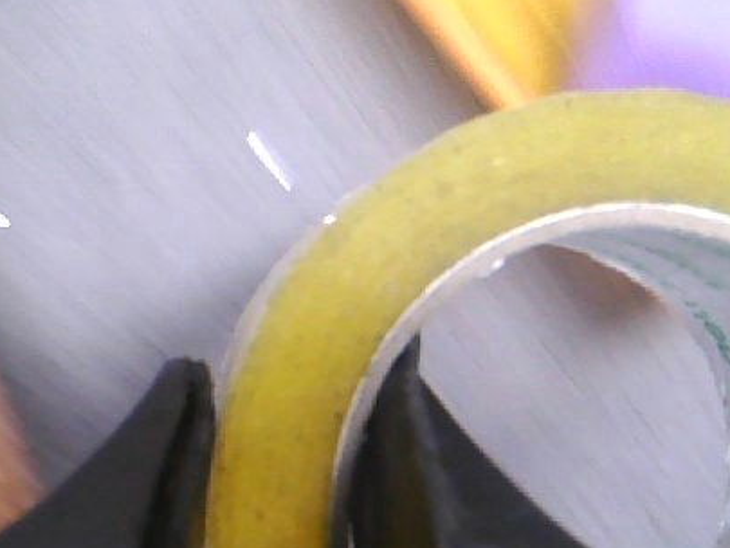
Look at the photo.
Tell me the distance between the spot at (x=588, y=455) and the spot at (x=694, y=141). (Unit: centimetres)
approx. 19.3 cm
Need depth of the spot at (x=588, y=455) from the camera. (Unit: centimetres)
approx. 28.7 cm
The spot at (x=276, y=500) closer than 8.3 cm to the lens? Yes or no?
no
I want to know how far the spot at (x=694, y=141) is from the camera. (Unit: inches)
approx. 4.4 in
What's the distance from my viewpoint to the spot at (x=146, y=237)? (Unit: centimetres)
approx. 28.5 cm
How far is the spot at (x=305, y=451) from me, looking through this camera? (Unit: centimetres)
approx. 10.8 cm
